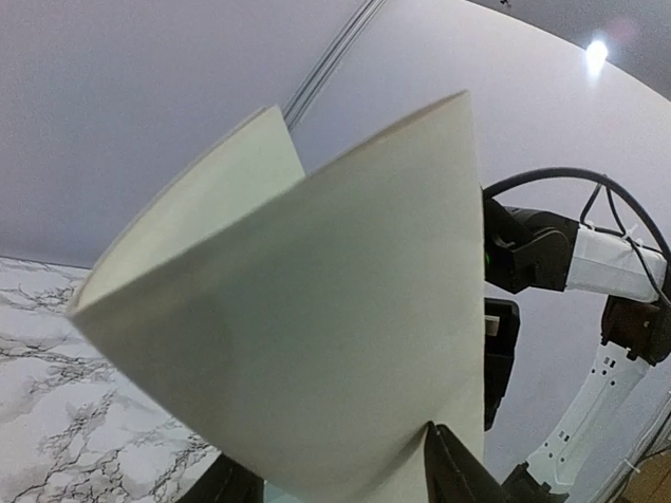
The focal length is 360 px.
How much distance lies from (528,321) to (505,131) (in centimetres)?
37.3

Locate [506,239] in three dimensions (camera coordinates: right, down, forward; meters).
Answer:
(0.121, -0.009, 0.233)

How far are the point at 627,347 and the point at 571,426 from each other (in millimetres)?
117

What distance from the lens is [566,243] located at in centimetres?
23.2

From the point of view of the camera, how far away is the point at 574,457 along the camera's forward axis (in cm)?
31.1

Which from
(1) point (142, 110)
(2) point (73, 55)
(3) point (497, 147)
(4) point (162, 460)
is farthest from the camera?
(3) point (497, 147)

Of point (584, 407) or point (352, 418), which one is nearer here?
point (352, 418)

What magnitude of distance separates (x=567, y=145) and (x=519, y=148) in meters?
0.106

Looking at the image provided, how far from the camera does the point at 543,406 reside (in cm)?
54.1

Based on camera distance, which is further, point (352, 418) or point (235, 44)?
point (235, 44)

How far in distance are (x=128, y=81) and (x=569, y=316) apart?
0.840 metres

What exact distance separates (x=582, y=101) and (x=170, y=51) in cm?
78.9

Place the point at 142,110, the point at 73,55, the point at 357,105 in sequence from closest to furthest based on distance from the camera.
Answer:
the point at 73,55 < the point at 142,110 < the point at 357,105

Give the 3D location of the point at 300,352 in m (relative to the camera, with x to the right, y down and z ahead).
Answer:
(-0.006, 0.019, 0.064)

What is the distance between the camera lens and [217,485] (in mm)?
63

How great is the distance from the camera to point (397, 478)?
3.72 inches

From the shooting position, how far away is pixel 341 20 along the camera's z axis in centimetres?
75.4

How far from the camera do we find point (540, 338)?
0.565 m

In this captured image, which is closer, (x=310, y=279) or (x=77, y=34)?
(x=310, y=279)

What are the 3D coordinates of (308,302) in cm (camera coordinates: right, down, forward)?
(-0.5, 0.9, 6.2)

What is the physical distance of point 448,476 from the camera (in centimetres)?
7.1

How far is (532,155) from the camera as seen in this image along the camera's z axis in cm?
60.9

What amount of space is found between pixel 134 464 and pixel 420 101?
774 mm
